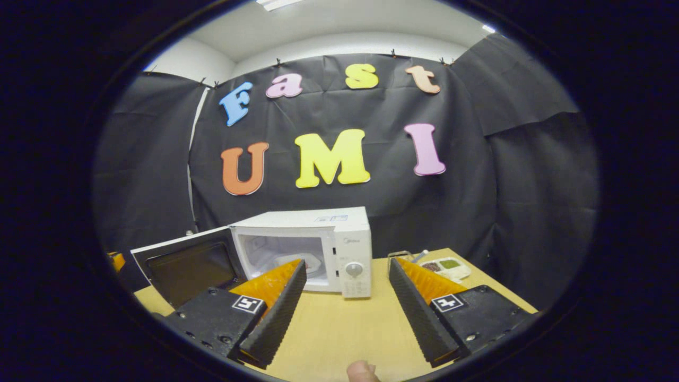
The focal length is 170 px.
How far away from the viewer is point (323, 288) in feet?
1.435

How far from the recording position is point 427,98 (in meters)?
0.743

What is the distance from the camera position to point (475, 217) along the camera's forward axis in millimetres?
742

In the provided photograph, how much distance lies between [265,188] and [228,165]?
29.3 centimetres

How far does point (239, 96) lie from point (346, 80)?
2.289 ft

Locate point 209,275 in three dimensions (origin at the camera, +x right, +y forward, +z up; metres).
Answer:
(-0.371, 0.318, -0.259)

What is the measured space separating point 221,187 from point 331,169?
0.647 meters

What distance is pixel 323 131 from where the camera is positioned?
2.655 feet

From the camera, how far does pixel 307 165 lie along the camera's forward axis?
0.816m

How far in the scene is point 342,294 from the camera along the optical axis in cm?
40.0

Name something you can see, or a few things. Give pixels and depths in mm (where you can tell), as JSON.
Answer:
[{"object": "compartment tray", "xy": [442, 267], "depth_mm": 475}, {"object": "round knob", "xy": [353, 270], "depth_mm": 379}, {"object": "dark glossy window", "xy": [191, 266]}]

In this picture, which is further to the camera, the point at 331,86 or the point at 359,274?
the point at 331,86

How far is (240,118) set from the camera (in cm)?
80.3

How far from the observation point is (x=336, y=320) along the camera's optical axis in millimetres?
307

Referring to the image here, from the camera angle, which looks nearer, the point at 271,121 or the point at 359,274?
the point at 359,274

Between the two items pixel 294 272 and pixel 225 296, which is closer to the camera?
pixel 225 296

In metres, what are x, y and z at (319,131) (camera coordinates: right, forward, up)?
(-0.105, 0.810, 0.361)

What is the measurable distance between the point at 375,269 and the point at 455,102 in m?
1.140
